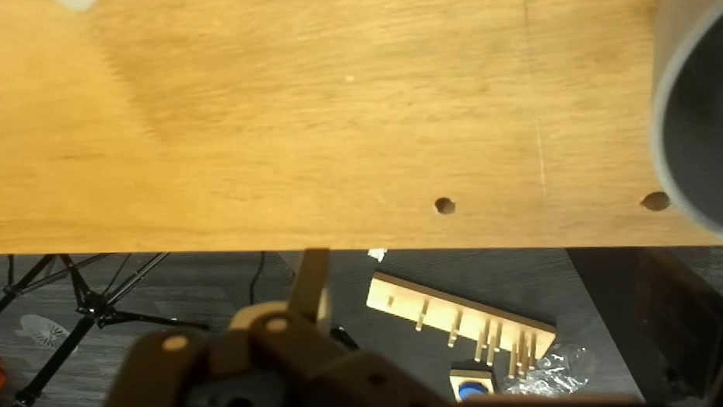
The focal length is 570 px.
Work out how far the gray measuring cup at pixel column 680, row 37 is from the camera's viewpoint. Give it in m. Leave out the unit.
0.118
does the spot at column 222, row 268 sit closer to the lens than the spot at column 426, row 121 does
No
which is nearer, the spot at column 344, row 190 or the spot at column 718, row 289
spot at column 344, row 190
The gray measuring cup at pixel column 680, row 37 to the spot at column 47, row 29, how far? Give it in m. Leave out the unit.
0.229
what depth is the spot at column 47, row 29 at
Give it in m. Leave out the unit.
0.234
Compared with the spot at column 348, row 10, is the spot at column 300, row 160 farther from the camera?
Yes
